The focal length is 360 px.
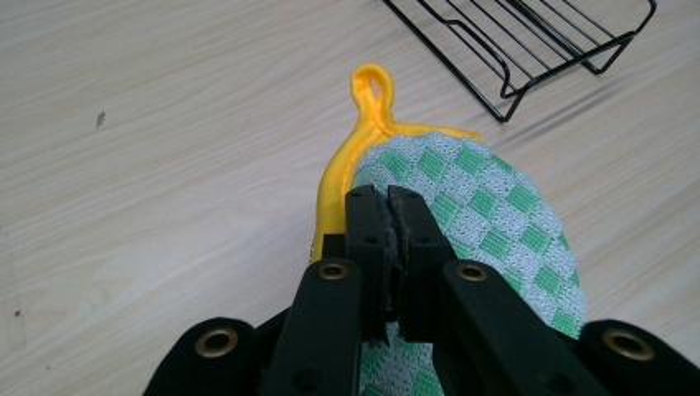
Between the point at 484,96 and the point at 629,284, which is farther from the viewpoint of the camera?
the point at 484,96

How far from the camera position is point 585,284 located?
0.227 meters

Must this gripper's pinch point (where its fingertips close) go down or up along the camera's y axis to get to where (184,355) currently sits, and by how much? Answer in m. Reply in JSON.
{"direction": "down", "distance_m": 0.017}

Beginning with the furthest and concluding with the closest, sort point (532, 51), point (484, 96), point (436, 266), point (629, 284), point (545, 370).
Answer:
point (532, 51) → point (484, 96) → point (629, 284) → point (436, 266) → point (545, 370)

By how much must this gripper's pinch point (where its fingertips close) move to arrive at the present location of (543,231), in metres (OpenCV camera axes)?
(0.066, 0.006, 0.025)

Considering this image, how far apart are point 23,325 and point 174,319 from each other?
9.1 cm

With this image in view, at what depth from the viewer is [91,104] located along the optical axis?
0.297 metres

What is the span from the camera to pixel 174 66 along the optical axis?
0.317m

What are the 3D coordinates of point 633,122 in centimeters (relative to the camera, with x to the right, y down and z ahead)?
(22.6, -6.0, 28.4)

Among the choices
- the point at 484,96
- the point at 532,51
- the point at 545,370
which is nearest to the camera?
the point at 545,370

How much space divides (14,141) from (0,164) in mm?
21

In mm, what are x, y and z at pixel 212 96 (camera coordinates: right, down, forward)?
(-116, -86, 301)

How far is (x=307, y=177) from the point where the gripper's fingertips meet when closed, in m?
0.157

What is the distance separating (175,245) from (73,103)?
6.69 inches

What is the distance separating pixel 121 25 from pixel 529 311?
0.420 meters

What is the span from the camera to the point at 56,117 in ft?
0.954

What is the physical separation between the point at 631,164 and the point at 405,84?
18.3 centimetres

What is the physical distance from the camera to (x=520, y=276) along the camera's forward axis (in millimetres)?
128

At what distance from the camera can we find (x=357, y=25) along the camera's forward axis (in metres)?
0.339

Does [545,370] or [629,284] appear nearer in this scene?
[545,370]

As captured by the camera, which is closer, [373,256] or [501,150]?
[373,256]

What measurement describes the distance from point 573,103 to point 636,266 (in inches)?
5.42

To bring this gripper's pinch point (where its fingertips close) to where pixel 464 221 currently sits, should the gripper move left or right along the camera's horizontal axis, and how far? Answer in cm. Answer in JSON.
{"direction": "right", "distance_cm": 3.4}

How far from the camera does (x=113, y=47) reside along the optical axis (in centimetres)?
32.9

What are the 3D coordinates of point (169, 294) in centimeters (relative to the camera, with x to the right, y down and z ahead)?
(-11.4, 6.1, 22.5)

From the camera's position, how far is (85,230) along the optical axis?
0.246m

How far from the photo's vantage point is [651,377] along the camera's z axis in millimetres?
52
